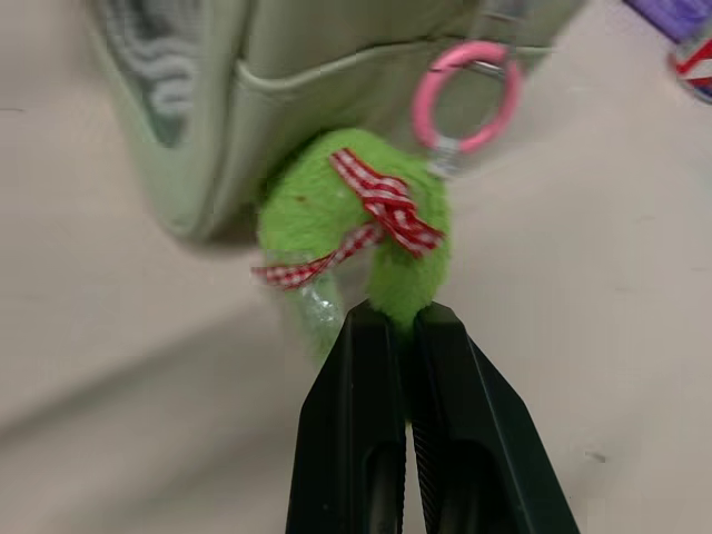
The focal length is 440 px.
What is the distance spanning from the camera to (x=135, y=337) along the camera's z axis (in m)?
0.13

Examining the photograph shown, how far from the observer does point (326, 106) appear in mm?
102

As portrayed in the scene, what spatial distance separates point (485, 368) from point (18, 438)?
0.367 ft

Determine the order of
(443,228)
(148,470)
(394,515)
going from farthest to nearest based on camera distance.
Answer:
(148,470), (443,228), (394,515)

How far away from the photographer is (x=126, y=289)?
13.2 cm

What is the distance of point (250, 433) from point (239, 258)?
56mm

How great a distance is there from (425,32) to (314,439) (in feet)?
0.30

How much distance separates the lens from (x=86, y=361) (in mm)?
120

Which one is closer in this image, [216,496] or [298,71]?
[298,71]

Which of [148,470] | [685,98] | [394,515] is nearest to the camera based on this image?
[394,515]

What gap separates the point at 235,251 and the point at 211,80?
0.217 feet

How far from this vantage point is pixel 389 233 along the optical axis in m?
0.09

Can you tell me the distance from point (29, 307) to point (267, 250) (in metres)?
0.07

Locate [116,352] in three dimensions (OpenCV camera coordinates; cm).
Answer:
(-6.5, 2.4, 12.3)

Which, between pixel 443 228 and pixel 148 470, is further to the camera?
pixel 148 470

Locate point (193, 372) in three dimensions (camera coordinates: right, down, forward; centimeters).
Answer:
(-4.5, 3.0, 12.6)

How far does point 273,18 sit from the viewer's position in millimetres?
78

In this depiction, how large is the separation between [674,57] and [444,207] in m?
0.35

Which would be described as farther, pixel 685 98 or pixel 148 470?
pixel 685 98

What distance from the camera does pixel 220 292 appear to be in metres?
0.14

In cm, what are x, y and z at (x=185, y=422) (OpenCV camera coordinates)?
(-4.5, 4.2, 11.9)

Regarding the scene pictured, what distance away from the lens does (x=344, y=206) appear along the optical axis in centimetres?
9.5

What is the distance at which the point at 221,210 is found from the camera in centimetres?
12.6
